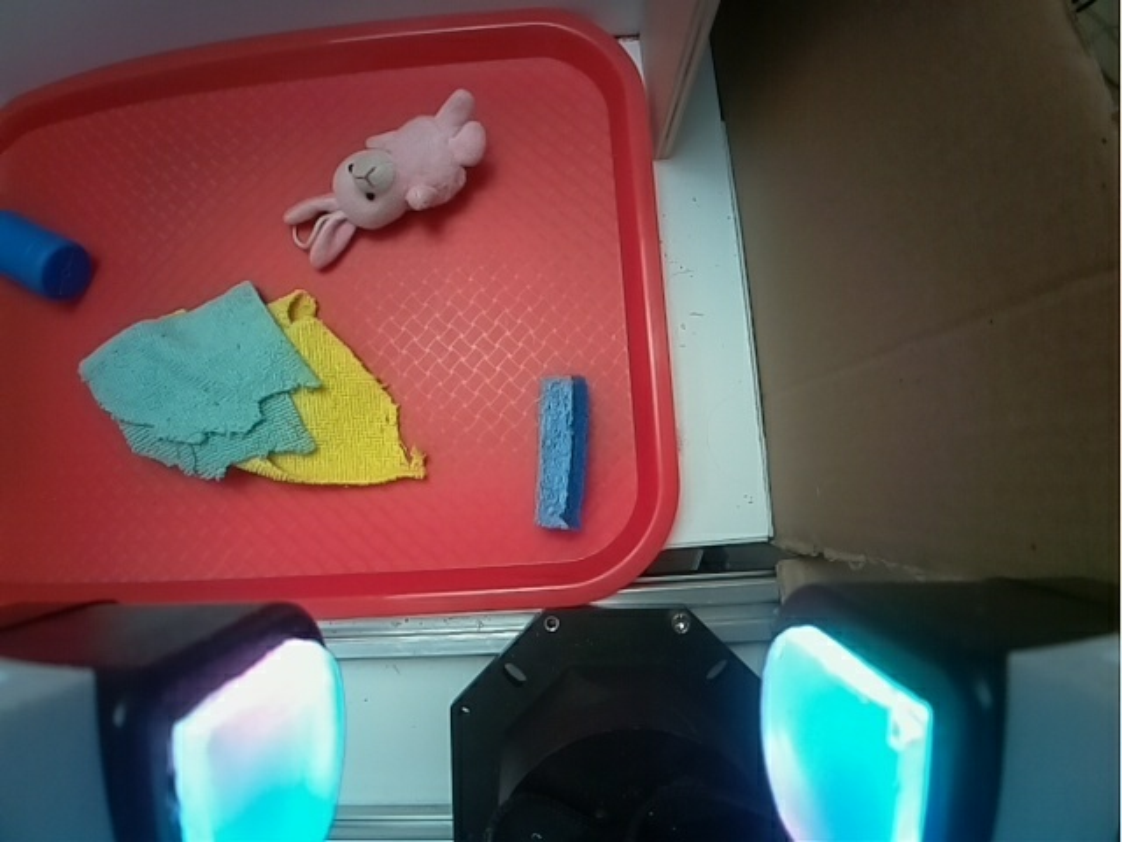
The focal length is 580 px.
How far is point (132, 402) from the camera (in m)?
0.281
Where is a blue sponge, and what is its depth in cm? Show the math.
Pixel: (561, 451)
Endpoints: (561, 530), (564, 376)
Size in the image = √((564 - 561)² + (530 - 376)²) = 154 px
Actual size ≈ 7.4 cm
Distance = focal length · actual size / size in the image = 580 · 7.4 / 154 = 27.9 cm
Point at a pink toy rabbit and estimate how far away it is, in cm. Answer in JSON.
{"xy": [393, 172], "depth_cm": 27.8}
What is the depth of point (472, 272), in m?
0.301
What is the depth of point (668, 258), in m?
0.303
